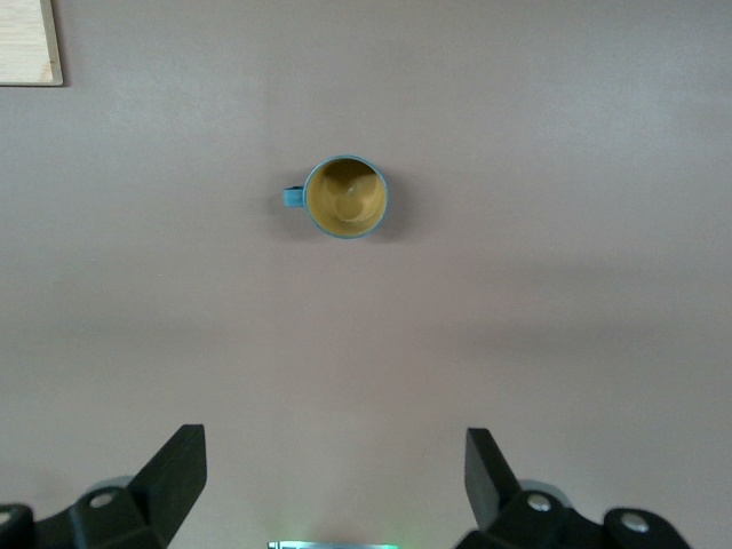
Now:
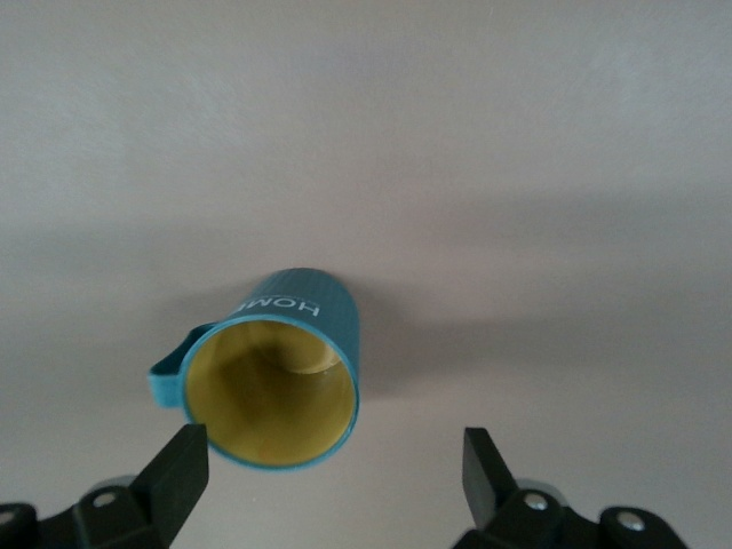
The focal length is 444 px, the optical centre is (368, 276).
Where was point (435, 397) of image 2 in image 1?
[422, 242]
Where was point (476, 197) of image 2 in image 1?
[451, 123]
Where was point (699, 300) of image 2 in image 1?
[572, 191]
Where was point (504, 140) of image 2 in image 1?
[467, 92]
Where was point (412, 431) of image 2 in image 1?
[407, 263]
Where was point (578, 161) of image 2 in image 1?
[506, 107]
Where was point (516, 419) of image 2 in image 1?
[468, 259]
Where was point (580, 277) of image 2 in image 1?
[506, 173]
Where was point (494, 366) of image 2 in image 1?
[457, 224]
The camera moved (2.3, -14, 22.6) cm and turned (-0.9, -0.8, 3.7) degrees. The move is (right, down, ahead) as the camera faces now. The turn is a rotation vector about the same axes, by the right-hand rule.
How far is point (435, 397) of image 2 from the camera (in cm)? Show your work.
In image 1: (422, 242)
Lens distortion: small
Corrected for the turn = (422, 242) rotated by (0.9, 0.8, -3.7) degrees = (426, 231)
Parallax in y = 231 - 397 = -166 px
Pixels from centre = 231 - 276 = -45 px
Depth = (focal length * move down - pixels from centre * move ahead) / parallax = (444 * (-14) - (-45) * 22.6) / (-166) = (-6216 - (-1017)) / (-166) = -5199 / (-166) = 31.3 cm
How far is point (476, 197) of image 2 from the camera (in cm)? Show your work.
In image 1: (451, 123)
Lens distortion: small
Corrected for the turn = (451, 123) rotated by (0.9, 0.8, -3.7) degrees = (448, 109)
Parallax in y = 109 - 197 = -88 px
Pixels from centre = 109 - 276 = -167 px
Depth = (focal length * move down - pixels from centre * move ahead) / parallax = (444 * (-14) - (-167) * 22.6) / (-88) = (-6216 - (-3774.2)) / (-88) = -2441.8 / (-88) = 27.7 cm
